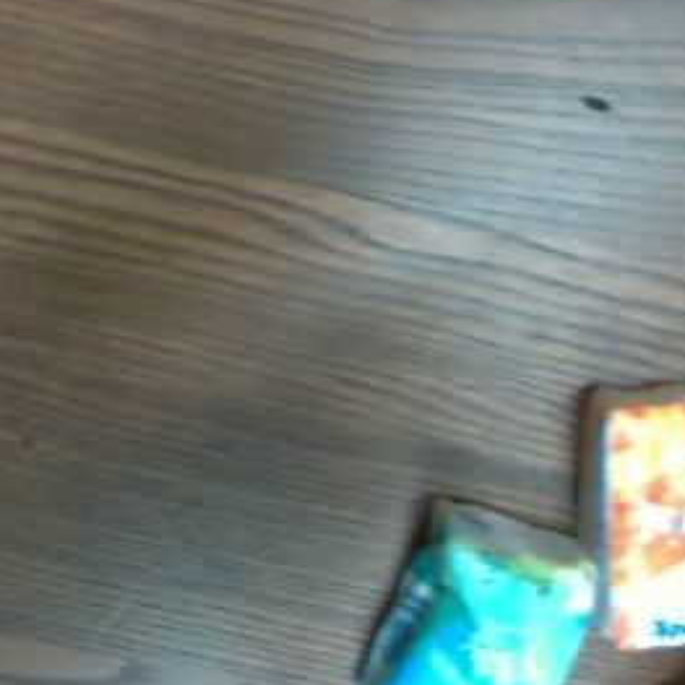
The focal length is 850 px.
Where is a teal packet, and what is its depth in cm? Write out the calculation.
Position in the image: (477, 644)
Endpoints: (394, 605), (564, 679)
Span in the image = √((564 − 394)² + (679 − 605)²) = 185 px
Actual span ≈ 5.4 cm
Distance = focal length × actual span ÷ span in the image = 850 × 5.4 ÷ 185 = 24.8 cm
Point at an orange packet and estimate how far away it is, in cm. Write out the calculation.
Position in the image: (678, 446)
Endpoints: (679, 386), (679, 644)
Span in the image = 644 − 386 = 258 px
Actual span ≈ 7.6 cm
Distance = focal length × actual span ÷ span in the image = 850 × 7.6 ÷ 258 = 25.0 cm
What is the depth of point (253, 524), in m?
0.269
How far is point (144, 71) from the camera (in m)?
0.253
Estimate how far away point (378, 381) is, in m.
0.265
